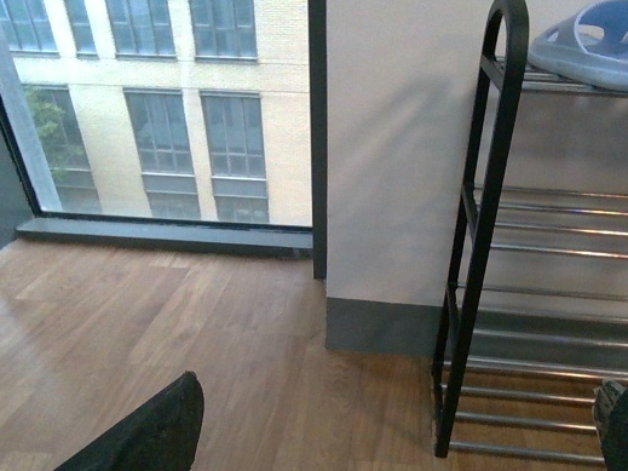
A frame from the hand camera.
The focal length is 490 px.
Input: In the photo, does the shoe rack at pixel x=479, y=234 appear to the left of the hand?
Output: No.
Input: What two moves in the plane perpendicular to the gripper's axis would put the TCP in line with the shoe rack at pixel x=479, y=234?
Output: Right: 11.9 cm; down: 12.3 cm.
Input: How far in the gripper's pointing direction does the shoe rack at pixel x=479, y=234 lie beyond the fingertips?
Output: 36.5 cm.
